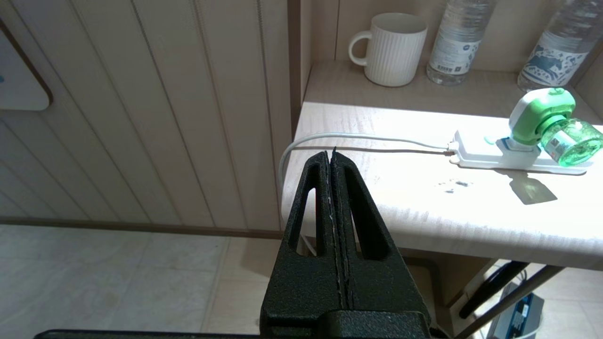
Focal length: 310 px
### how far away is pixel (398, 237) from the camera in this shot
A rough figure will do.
Along the camera's viewing axis, pixel (398, 237) is 37 centimeters out.

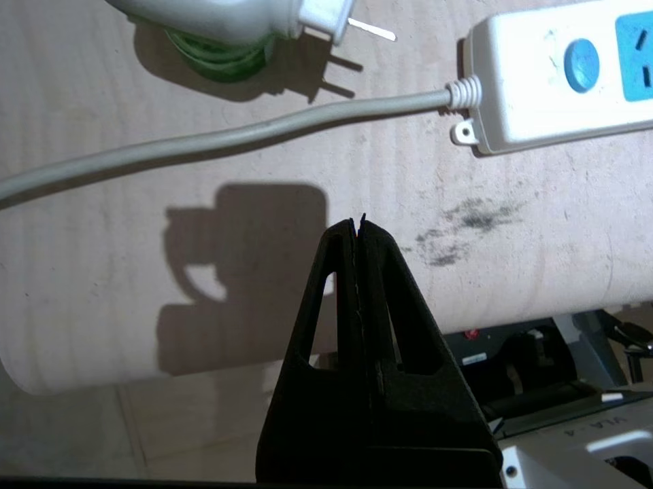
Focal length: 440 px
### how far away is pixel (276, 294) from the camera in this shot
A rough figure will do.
Along the camera's viewing axis, pixel (276, 294) is 20 centimeters out.

